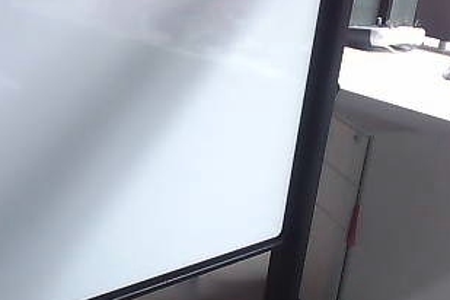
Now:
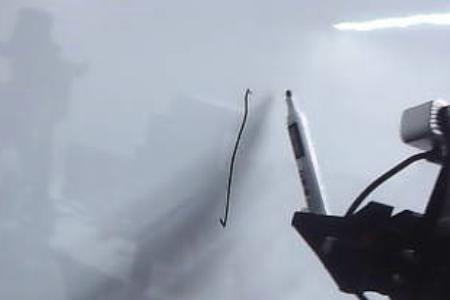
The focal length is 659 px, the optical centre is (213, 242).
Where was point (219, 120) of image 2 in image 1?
out of view
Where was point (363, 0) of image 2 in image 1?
out of view
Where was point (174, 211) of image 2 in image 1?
out of view
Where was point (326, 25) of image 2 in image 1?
out of view
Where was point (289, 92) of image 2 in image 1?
out of view
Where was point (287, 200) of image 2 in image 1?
out of view
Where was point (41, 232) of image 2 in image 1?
out of view
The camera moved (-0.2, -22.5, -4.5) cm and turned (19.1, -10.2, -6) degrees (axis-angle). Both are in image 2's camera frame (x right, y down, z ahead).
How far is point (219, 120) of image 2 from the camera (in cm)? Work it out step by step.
Match in image 1: out of view, so can't triangulate
Depth by eye: about 46.3 cm
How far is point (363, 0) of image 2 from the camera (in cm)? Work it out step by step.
Match in image 1: out of view, so can't triangulate
Depth by eye: about 51.9 cm
